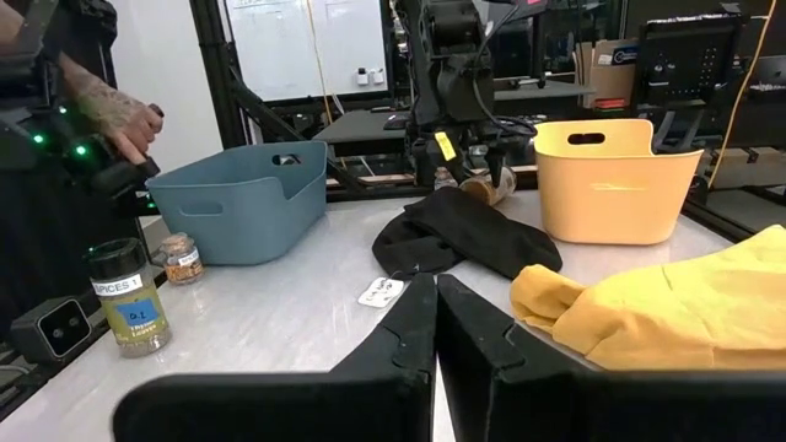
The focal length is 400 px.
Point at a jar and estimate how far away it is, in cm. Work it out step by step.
Position in the image: (118, 268)
Edge pixels: (110, 242), (147, 354)
Span in pixels = sqrt((147 - 110)^2 + (354 - 242)^2) = 118 px
Physical span: about 10.9 cm
Depth = focal length * physical span / span in pixels = 400 * 10.9 / 118 = 36.9 cm
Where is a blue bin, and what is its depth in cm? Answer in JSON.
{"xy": [241, 198], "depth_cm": 47.0}
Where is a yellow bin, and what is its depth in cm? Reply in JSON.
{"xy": [612, 186], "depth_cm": 46.8}
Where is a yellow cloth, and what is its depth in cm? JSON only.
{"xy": [689, 314], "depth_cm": 28.7}
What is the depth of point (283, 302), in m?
0.44
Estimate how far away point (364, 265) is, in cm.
51.0
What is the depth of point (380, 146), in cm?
116.1
